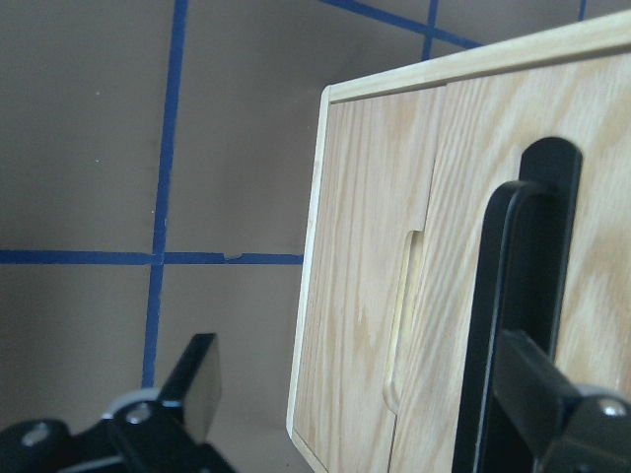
Query: how much to nudge the hand left or right for the handle near <528, 216>
Result: 7.8cm to the right
Query: how far do the fingers have to go forward to get to the handle near <528, 216>
Result: 5.5cm
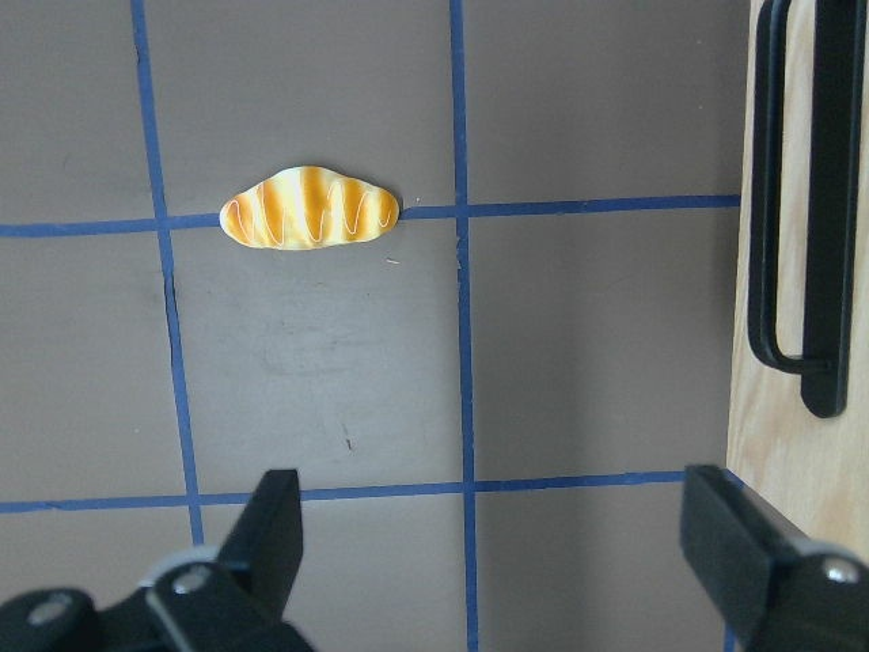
Query: how much to nudge the hand left or right for the handle near <837, 166>
Result: 15.8cm to the right
Query: how far do the fingers have to go forward to get to the handle near <837, 166>
Result: 14.3cm
